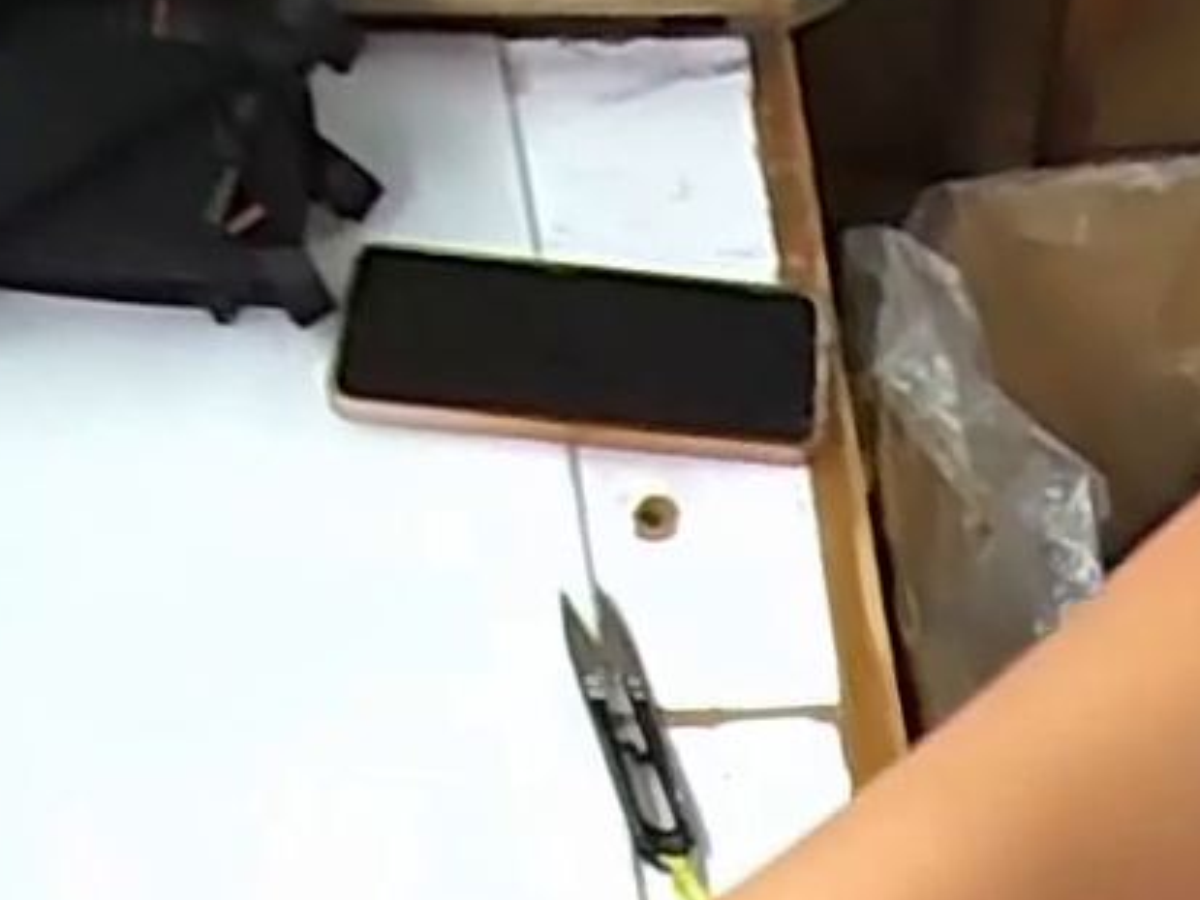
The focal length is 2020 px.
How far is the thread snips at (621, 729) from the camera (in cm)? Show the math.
Endpoints: (568, 595), (663, 872)
Actual size ≈ 8.8 cm
Size in pixels = √((663 - 568)² + (872 - 595)²) = 293 px
Depth = focal length · actual size / size in pixels = 2020 · 8.8 / 293 = 60.7 cm
